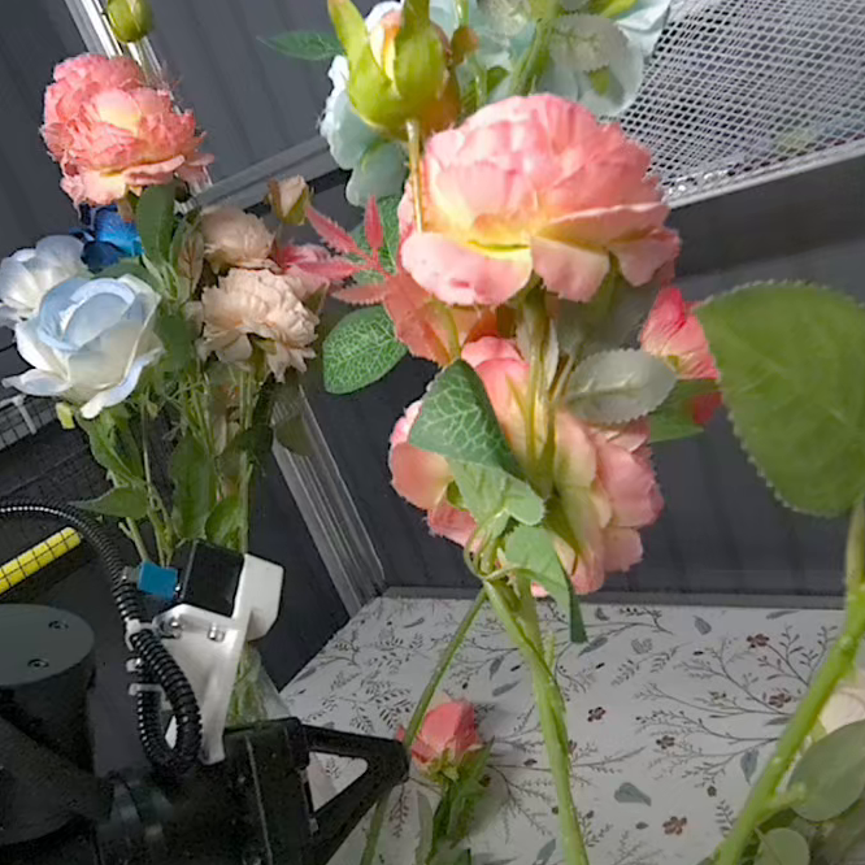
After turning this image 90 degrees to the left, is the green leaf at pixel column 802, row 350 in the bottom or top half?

Top.

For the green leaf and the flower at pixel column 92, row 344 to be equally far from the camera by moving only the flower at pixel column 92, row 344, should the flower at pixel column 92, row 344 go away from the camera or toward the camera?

Toward the camera.

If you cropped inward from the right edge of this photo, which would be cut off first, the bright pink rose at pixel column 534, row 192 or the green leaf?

The green leaf.

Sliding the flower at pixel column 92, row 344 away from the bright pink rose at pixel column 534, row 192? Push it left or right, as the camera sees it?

Left.

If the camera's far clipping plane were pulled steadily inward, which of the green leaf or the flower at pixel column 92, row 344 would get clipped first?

The flower.

